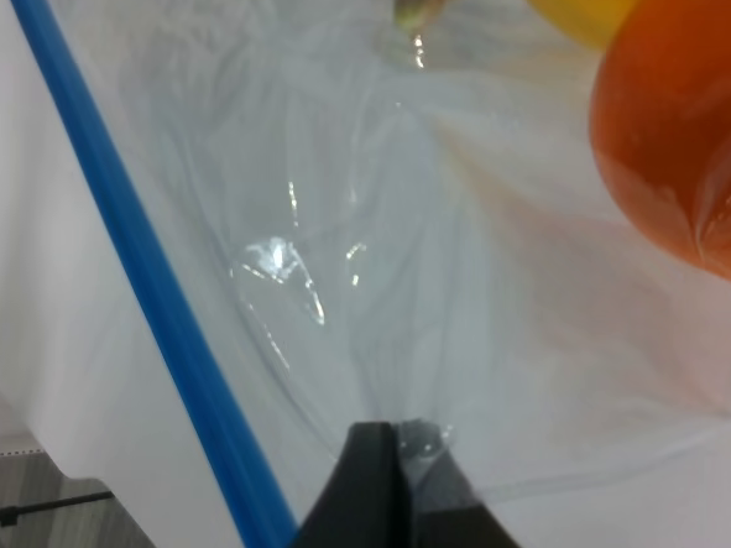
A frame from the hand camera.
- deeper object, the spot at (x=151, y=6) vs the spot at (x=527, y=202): The spot at (x=151, y=6).
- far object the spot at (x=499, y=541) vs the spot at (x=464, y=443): The spot at (x=464, y=443).
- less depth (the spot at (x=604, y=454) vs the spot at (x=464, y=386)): The spot at (x=604, y=454).
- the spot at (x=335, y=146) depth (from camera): 0.33 m.
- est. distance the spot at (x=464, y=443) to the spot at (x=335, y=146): 0.14 m.
